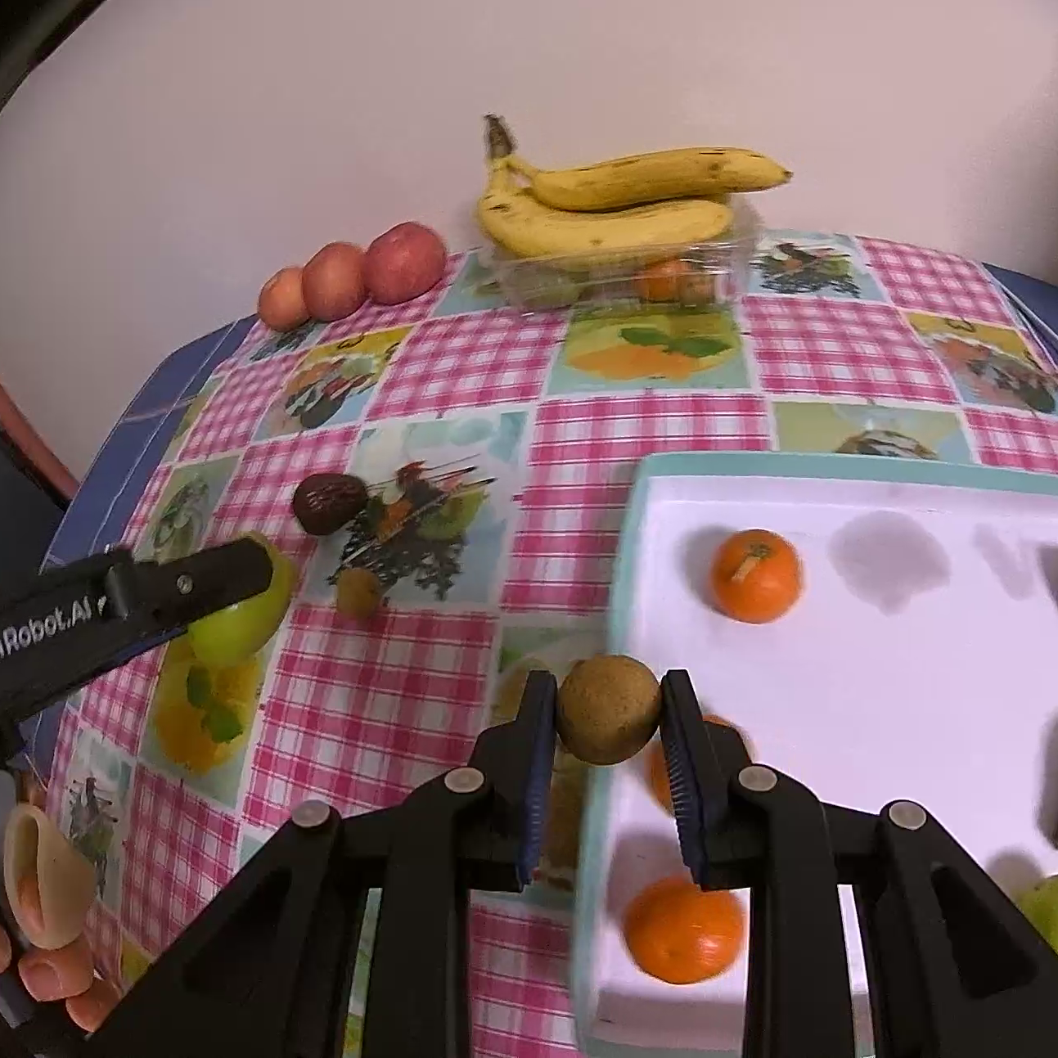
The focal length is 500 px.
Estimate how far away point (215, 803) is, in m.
0.184
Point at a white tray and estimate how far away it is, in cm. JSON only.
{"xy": [925, 672], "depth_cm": 17.2}
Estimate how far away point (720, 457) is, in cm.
20.7
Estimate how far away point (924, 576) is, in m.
0.192
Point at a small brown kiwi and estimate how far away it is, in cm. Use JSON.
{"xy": [606, 716], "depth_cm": 11.0}
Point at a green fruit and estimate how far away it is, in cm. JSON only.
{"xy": [252, 616], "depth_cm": 11.5}
